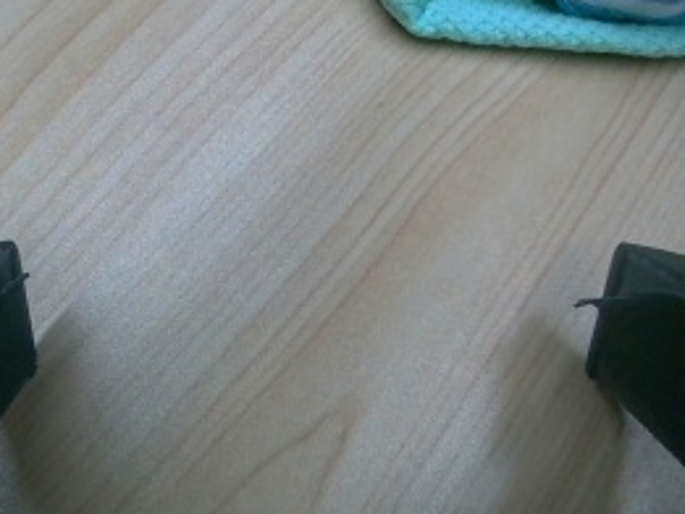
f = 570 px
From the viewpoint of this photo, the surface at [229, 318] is 10 cm away.
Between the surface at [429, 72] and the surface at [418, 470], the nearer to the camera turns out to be the surface at [418, 470].
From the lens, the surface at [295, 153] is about 11 cm away.
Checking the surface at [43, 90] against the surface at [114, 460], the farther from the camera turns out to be the surface at [43, 90].
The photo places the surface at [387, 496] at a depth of 9 cm.
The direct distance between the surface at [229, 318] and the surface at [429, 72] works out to 7 cm.
